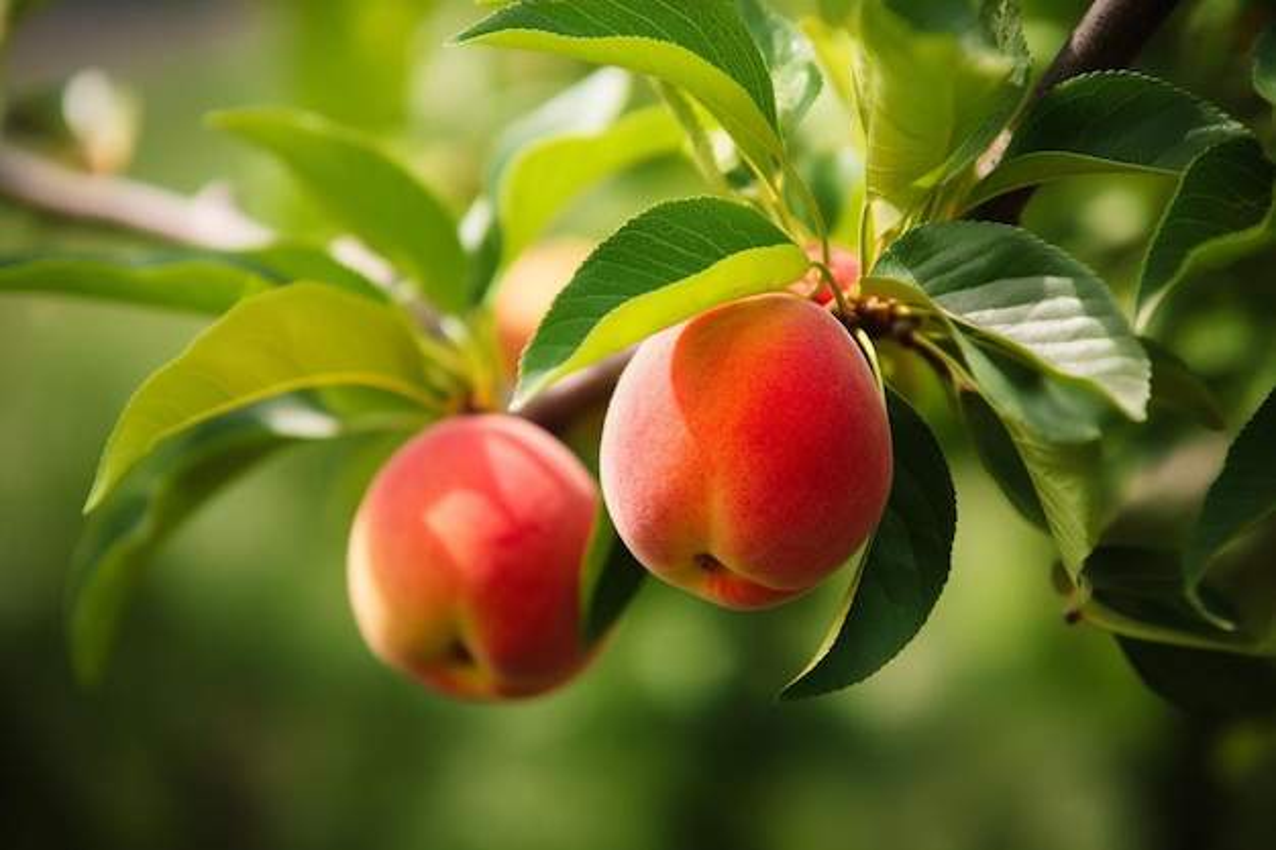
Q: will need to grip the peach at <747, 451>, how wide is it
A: Roughly 2.7 in
